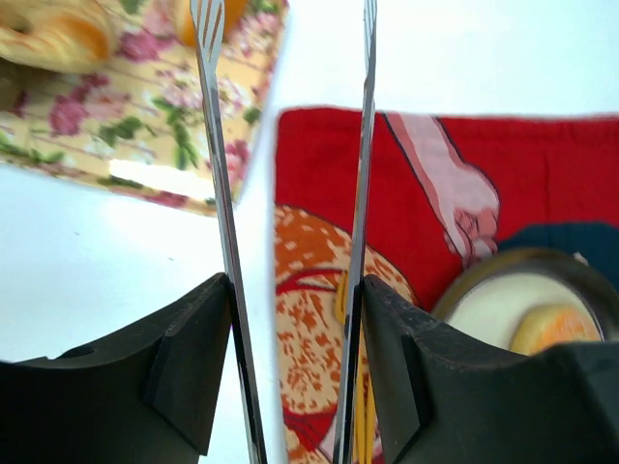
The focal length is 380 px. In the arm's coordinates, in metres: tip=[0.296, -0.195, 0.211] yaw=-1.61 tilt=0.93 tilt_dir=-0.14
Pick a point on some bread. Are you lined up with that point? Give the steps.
Bread: at (551, 324)
Spot straight below the gripper: (277, 262)
Error right in the picture ≈ 0.242 m
Error up in the picture ≈ -0.058 m
Picture right, in the arm's axes = (cos(yaw), sin(yaw)) = (cos(-1.61), sin(-1.61)) = (-0.039, -0.999)
Picture up, in the arm's axes = (-sin(yaw), cos(yaw)) = (0.999, -0.039)
Move = error right · picture right + error up · picture up = 0.242 · (-0.039, -0.999) + (-0.058) · (0.999, -0.039) = (-0.067, -0.239) m
Goal = tip + move = (0.296, -0.195) + (-0.067, -0.239) = (0.229, -0.434) m
Length of the move = √((-0.067)² + (-0.239)²) = 0.248 m
Lined up (within 0.02 m)? 0.248 ≥ 0.02, so no
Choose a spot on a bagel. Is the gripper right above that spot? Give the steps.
Bagel: at (61, 36)
Spot straight below the gripper: (277, 262)
Error right in the picture ≈ -0.145 m
Error up in the picture ≈ 0.153 m
Picture right, in the arm's axes = (cos(yaw), sin(yaw)) = (cos(-1.61), sin(-1.61)) = (-0.039, -0.999)
Picture up, in the arm's axes = (-sin(yaw), cos(yaw)) = (0.999, -0.039)
Move = error right · picture right + error up · picture up = -0.145 · (-0.039, -0.999) + 0.153 · (0.999, -0.039) = (0.159, 0.139) m
Goal = tip + move = (0.296, -0.195) + (0.159, 0.139) = (0.455, -0.056) m
Length of the move = √(0.159² + 0.139²) = 0.211 m
Lined up (within 0.02 m)? 0.211 ≥ 0.02, so no
